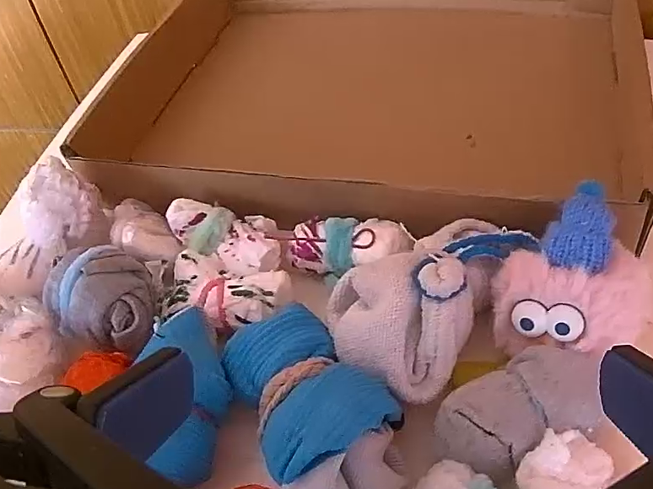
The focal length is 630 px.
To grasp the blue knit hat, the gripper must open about 20 mm.
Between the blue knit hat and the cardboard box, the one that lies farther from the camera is the cardboard box.
